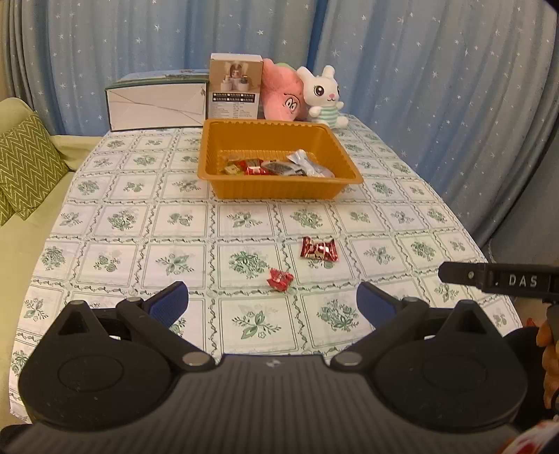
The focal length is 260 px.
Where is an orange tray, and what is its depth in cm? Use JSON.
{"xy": [226, 139], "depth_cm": 52.6}
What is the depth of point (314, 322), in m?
0.291
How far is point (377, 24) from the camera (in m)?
0.652
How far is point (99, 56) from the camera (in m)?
0.750
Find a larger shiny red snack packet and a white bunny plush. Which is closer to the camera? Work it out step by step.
Larger shiny red snack packet: at (325, 251), depth ≈ 35.9 cm
White bunny plush: at (321, 92), depth ≈ 61.3 cm
Comparison: 35.9 < 61.3
Answer: larger shiny red snack packet
